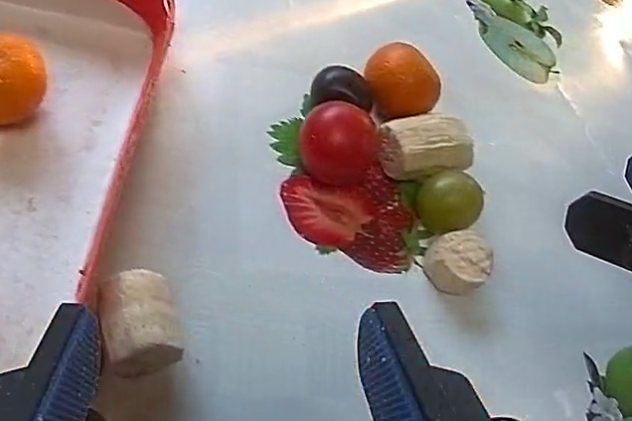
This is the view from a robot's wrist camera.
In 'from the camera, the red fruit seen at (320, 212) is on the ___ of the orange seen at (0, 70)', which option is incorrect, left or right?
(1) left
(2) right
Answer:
1
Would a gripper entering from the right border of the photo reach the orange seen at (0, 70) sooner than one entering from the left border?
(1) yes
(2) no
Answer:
2
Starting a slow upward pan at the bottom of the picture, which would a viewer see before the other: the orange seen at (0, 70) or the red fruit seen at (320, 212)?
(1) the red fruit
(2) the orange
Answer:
1
